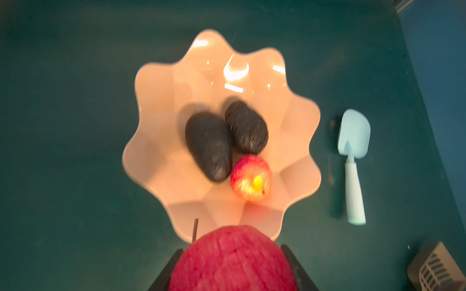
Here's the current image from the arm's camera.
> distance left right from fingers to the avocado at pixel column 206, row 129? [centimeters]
My estimate is 3.0 cm to the left.
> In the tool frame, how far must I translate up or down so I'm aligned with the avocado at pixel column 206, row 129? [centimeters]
Move the gripper 2.1 cm up.
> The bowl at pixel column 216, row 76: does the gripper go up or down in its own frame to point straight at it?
Go up.
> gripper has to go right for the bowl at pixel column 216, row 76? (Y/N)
N
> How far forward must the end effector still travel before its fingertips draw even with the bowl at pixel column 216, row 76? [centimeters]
It's 18.3 cm.
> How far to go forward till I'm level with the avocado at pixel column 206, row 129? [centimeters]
The avocado at pixel column 206, row 129 is 12.1 cm ahead.
